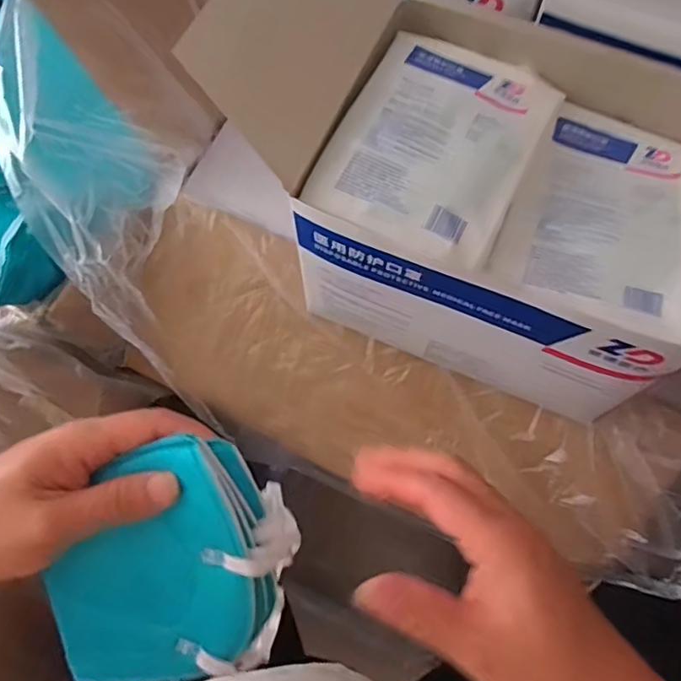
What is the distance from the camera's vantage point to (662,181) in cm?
39.4

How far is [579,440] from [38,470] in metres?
0.415

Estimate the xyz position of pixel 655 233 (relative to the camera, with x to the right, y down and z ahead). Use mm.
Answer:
(213, -73, 374)

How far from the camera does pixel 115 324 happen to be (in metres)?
0.462

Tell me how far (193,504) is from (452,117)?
29.1 cm

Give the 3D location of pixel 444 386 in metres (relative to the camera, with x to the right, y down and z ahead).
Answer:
(0.096, 0.042, 0.517)

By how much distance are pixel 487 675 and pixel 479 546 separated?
0.047 metres

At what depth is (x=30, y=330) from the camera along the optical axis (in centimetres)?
50.9

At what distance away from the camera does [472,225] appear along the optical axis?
13.89 inches

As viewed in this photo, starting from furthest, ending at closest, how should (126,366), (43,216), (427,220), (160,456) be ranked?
(126,366) > (43,216) > (427,220) > (160,456)

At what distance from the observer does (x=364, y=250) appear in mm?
351

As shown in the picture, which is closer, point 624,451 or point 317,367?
point 624,451

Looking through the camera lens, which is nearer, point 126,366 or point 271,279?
point 271,279

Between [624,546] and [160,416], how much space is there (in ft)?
1.397

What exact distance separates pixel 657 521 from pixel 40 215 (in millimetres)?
557

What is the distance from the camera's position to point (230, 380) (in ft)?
1.863

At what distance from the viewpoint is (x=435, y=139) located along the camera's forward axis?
365mm

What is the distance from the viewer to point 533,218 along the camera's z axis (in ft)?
1.235

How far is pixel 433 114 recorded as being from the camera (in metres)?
0.374

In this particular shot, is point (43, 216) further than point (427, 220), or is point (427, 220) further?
point (43, 216)

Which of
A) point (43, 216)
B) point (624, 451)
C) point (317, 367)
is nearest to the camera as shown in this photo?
point (43, 216)

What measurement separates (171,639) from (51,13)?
1.329 ft

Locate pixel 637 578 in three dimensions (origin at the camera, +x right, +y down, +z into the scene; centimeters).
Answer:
(26.7, 21.3, 50.6)
